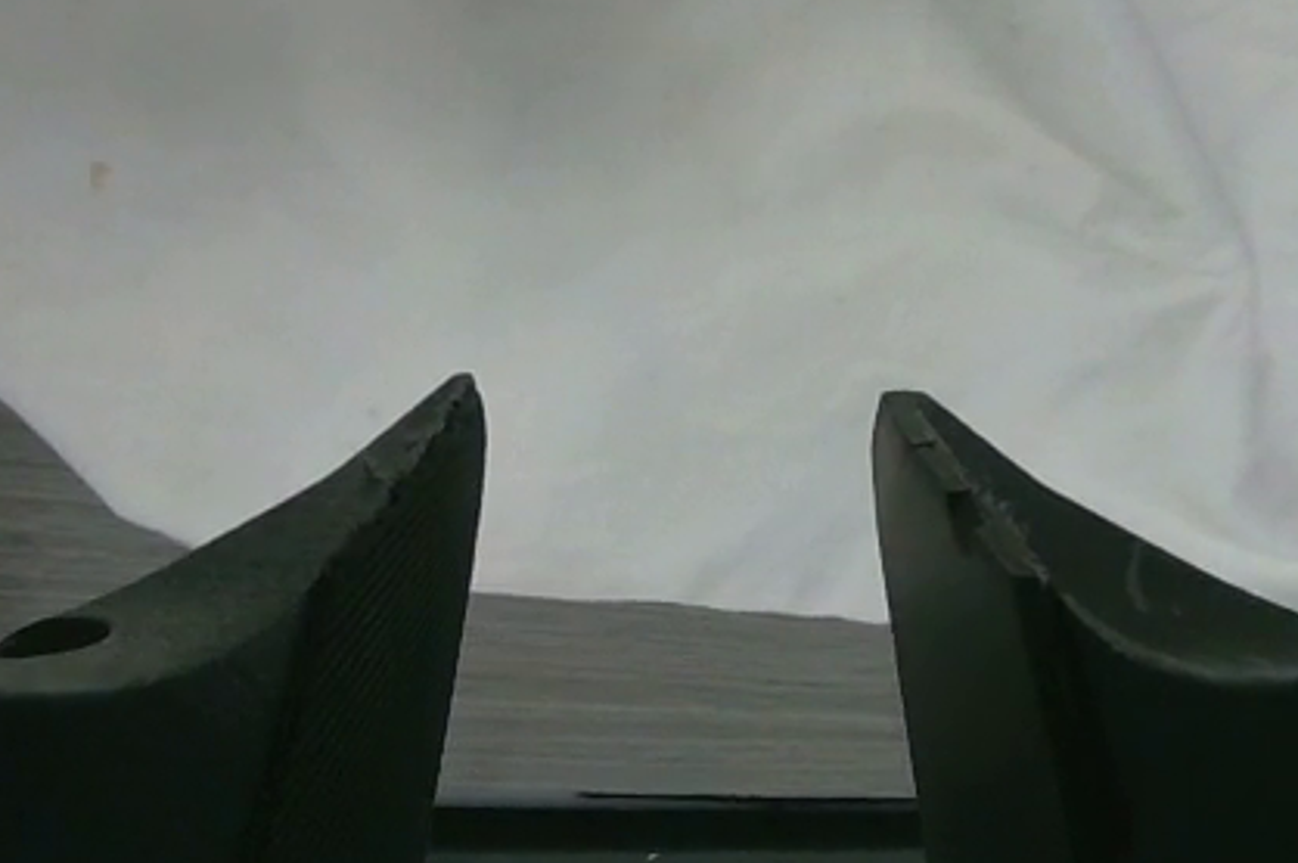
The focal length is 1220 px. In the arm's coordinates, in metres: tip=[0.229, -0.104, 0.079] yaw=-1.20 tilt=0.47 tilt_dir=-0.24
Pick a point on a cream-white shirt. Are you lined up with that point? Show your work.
Cream-white shirt: at (650, 41)
Where the gripper would land: (578, 188)
Gap right in the picture ≈ 0.013 m
Gap up in the picture ≈ 0.025 m
Picture right, in the arm's axes = (cos(yaw), sin(yaw)) = (cos(-1.20), sin(-1.20)) = (0.362, -0.932)
Picture up, in the arm's axes = (-sin(yaw), cos(yaw)) = (0.932, 0.362)
Move = gap right * picture right + gap up * picture up = 0.013 * (0.362, -0.932) + 0.025 * (0.932, 0.362) = (0.028, -0.003) m
Goal = tip + move = (0.229, -0.104) + (0.028, -0.003) = (0.257, -0.107) m
Distance to move = sqrt(0.028^2 + (-0.003)^2) = 0.028 m
Lined up (within 0.02 m)? 0.028 >= 0.02, so no
